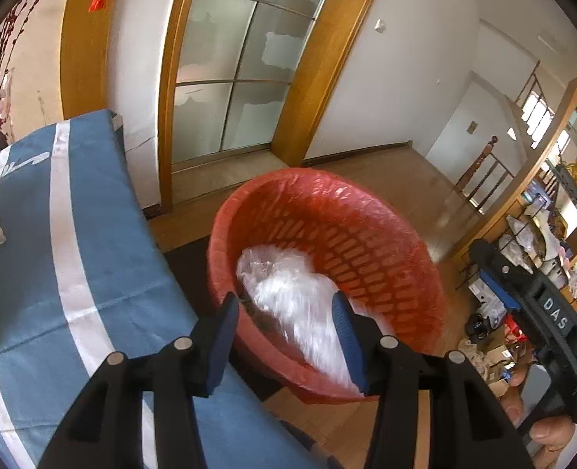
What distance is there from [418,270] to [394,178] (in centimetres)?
226.3

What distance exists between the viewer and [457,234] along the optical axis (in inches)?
81.17

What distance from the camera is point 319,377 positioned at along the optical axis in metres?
0.15

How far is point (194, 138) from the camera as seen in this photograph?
4.107 feet

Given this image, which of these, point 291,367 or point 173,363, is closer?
point 173,363

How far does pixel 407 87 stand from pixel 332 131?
112.0cm

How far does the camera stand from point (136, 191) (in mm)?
889

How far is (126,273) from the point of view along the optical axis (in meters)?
0.15

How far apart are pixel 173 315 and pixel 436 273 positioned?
299mm

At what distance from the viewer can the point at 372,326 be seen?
8.7 cm

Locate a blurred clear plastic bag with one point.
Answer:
[287,292]

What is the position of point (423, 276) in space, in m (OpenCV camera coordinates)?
(0.178, 0.054, 0.275)

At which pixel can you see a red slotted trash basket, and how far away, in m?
(365,234), 0.358 m

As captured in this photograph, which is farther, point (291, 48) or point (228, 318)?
point (291, 48)

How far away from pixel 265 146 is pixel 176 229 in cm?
98.7

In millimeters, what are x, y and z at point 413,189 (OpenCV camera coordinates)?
(1351, -492, 2295)

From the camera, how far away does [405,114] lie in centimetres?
231.3

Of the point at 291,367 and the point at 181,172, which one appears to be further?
the point at 181,172

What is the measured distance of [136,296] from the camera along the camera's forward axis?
13.9 centimetres
